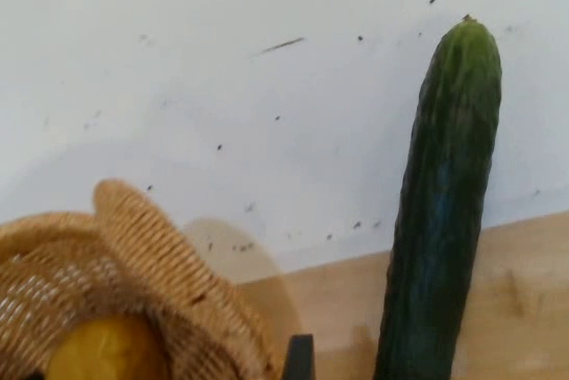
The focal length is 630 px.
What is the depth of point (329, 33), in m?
0.37
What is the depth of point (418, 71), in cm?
35.0
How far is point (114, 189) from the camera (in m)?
0.25
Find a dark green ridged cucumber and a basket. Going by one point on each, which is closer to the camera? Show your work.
Dark green ridged cucumber: pixel (436, 233), depth ≈ 28.1 cm
Basket: pixel (73, 268), depth ≈ 37.0 cm
Compare the depths: 28.1 < 37.0
Closer to the camera: dark green ridged cucumber
